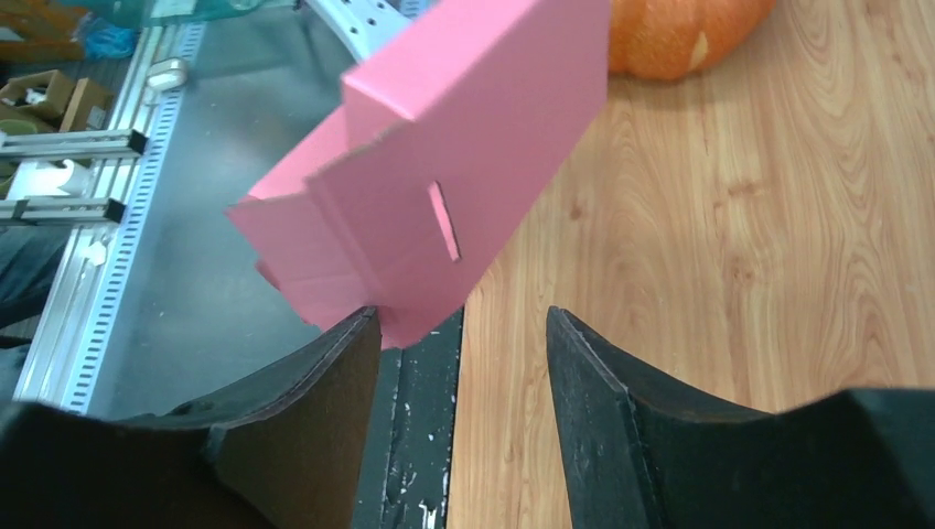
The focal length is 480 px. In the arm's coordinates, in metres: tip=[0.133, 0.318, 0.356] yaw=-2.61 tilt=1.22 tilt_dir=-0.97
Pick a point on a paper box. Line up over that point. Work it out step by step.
Paper box: pixel (380, 215)
Where the gripper would land: (526, 394)
Gap right in the picture ≈ -0.007 m
Gap up in the picture ≈ 0.019 m
Picture right, in the arm's axes = (cos(yaw), sin(yaw)) = (cos(-2.61), sin(-2.61)) = (-0.862, -0.507)
Picture up, in the arm's axes = (-sin(yaw), cos(yaw)) = (0.507, -0.862)
Move = gap right · picture right + gap up · picture up = -0.007 · (-0.862, -0.507) + 0.019 · (0.507, -0.862) = (0.016, -0.013) m
New position = tip + move = (0.133, 0.318) + (0.016, -0.013) = (0.149, 0.305) m
Distance to move = √(0.016² + (-0.013)²) = 0.021 m
Lined up to begin with (within 0.02 m)? 0.021 ≥ 0.02, so no
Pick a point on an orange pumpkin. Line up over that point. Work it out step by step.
Orange pumpkin: pixel (673, 35)
Where the gripper would land: (526, 394)
Gap right in the picture ≈ 0.160 m
Gap up in the picture ≈ 0.313 m
Picture right, in the arm's axes = (cos(yaw), sin(yaw)) = (cos(-2.61), sin(-2.61)) = (-0.862, -0.507)
Picture up, in the arm's axes = (-sin(yaw), cos(yaw)) = (0.507, -0.862)
Move = gap right · picture right + gap up · picture up = 0.160 · (-0.862, -0.507) + 0.313 · (0.507, -0.862) = (0.021, -0.351) m
New position = tip + move = (0.133, 0.318) + (0.021, -0.351) = (0.154, -0.033) m
Distance to move = √(0.021² + (-0.351)²) = 0.352 m
Lined up to begin with (within 0.02 m)? 0.352 ≥ 0.02, so no
